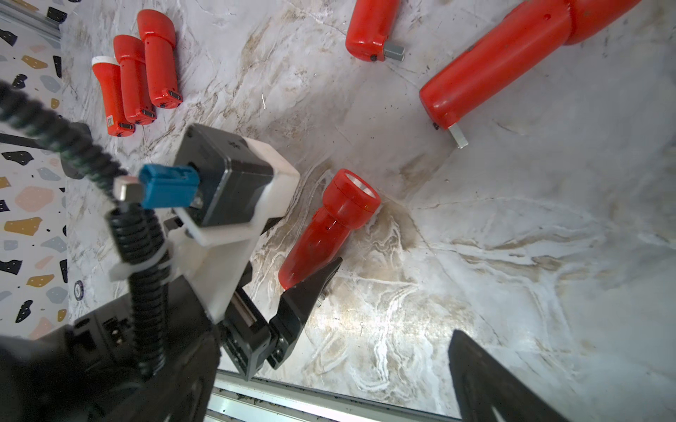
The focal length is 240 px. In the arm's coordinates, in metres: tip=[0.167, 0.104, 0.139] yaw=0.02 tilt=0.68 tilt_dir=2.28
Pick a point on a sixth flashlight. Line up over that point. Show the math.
Sixth flashlight: pixel (321, 234)
Where the gripper would land: (401, 277)
Error right in the picture ≈ -0.061 m
Error up in the picture ≈ 0.035 m
Picture right, in the arm's axes = (cos(yaw), sin(yaw)) = (cos(0.02), sin(0.02)) = (1.000, 0.020)
Picture up, in the arm's axes = (-sin(yaw), cos(yaw)) = (-0.020, 1.000)
Move = error right × picture right + error up × picture up = -0.061 × (1.000, 0.020) + 0.035 × (-0.020, 1.000) = (-0.062, 0.034) m
Goal = tip + move = (0.167, 0.104) + (-0.062, 0.034) = (0.105, 0.138) m
Length of the move = √((-0.062)² + 0.034²) = 0.071 m
Already lined up (within 0.02 m)? 0.071 ≥ 0.02, so no
